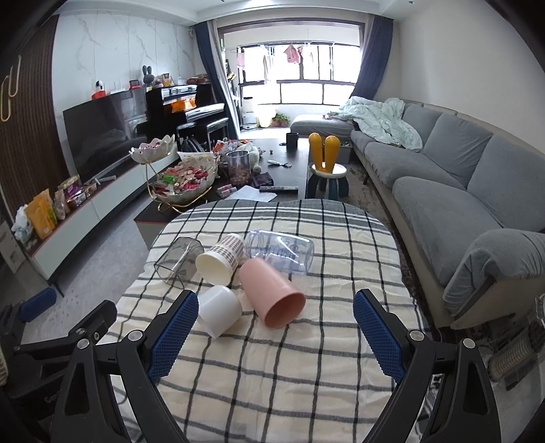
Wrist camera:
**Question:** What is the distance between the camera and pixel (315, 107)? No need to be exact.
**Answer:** Approximately 13 feet.

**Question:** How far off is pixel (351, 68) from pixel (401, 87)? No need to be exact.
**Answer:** Approximately 6 feet.

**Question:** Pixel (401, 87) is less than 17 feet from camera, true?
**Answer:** Yep.

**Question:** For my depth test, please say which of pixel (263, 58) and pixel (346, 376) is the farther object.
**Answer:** Pixel (263, 58).

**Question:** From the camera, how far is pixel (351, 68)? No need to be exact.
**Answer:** Approximately 11 feet.

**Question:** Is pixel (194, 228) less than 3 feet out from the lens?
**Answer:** Yep.

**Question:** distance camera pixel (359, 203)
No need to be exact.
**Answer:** Approximately 5 feet.

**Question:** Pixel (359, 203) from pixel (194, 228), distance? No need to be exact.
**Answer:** Approximately 4 feet.

